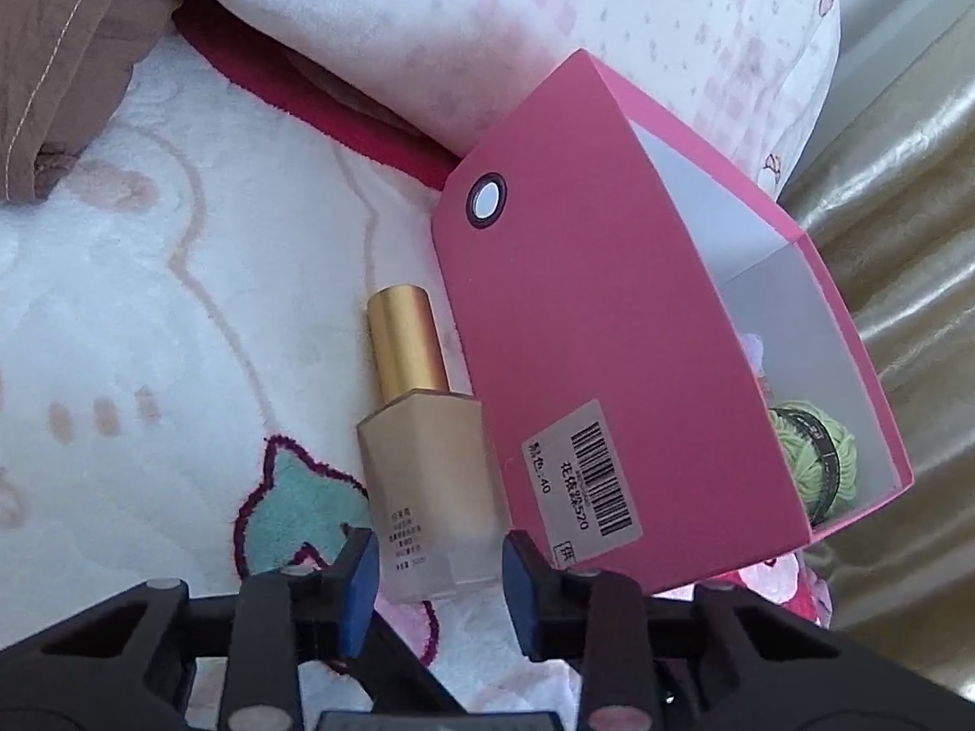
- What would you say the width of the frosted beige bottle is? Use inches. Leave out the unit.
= 1.6
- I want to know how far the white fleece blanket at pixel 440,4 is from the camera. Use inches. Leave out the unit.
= 8.1
